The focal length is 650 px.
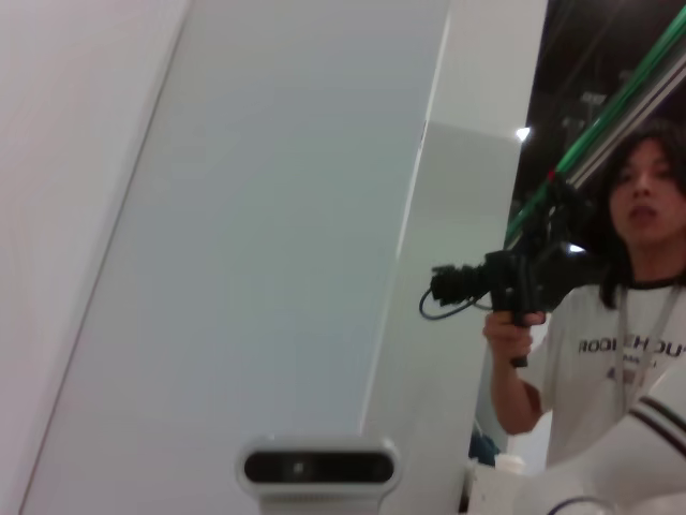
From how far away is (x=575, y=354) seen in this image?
1151 millimetres

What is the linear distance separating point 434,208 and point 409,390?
1.837ft

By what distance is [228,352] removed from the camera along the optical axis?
878 millimetres

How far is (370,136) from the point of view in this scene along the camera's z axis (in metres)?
0.95

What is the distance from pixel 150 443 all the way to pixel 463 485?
47.15 inches

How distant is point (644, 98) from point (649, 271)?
3.18 metres

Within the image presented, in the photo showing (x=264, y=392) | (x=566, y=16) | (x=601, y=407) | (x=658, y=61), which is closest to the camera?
(x=264, y=392)

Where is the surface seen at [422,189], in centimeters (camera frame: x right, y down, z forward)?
(27.0, -22.3, 203.8)

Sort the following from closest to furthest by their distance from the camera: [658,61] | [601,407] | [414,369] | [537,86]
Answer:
[601,407], [414,369], [658,61], [537,86]

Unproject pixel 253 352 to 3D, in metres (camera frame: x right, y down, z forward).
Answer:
(-0.111, 0.124, 0.878)

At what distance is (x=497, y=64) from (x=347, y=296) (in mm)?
1523

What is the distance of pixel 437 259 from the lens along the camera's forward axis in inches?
77.84

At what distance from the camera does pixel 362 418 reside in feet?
2.85

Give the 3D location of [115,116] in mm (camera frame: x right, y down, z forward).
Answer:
(-286, -187, 852)

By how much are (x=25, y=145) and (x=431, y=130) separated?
1.58 meters

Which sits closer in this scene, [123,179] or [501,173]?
[123,179]

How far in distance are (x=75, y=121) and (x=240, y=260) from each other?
276 millimetres

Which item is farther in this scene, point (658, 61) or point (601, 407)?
point (658, 61)

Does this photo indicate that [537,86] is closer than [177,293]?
No

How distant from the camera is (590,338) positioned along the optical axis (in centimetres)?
113.5

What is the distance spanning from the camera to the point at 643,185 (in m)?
1.09

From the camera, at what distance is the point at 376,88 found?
3.194 ft

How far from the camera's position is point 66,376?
0.87 meters
